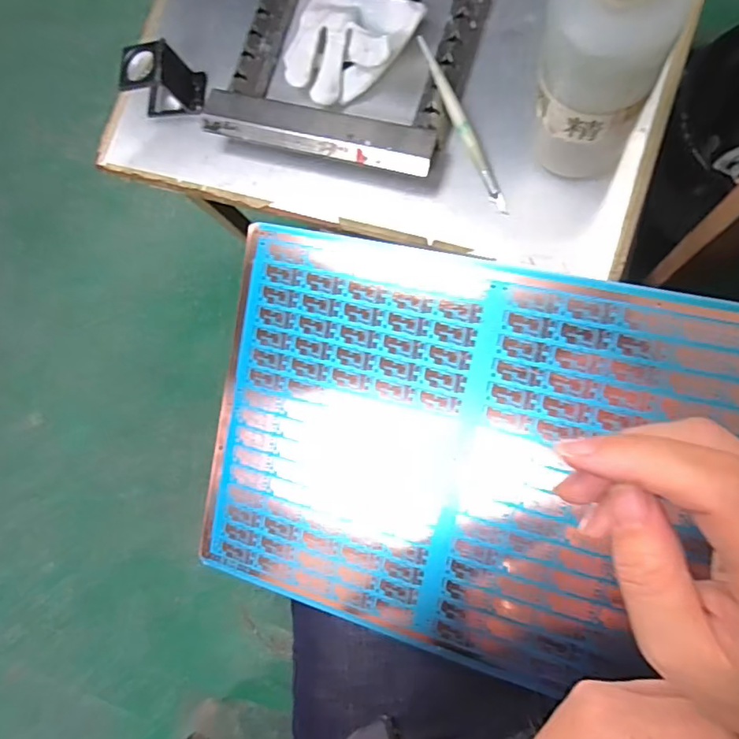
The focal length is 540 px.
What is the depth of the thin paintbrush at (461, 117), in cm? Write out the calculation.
Edges: (416, 36), (506, 212)
Actual size across the line of sight ≈ 15.5 cm
Apparent size = √((506 − 416)² + (212 − 36)²) = 198 px
Depth = focal length × actual size / apparent size = 540 × 15.5 / 198 = 42.3 cm
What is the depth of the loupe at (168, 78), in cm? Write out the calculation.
Edges: (119, 78), (206, 78)
Actual size across the line of sight ≈ 7.7 cm
Apparent size = 206 − 119 = 87 px
Depth = focal length × actual size / apparent size = 540 × 7.7 / 87 = 47.8 cm
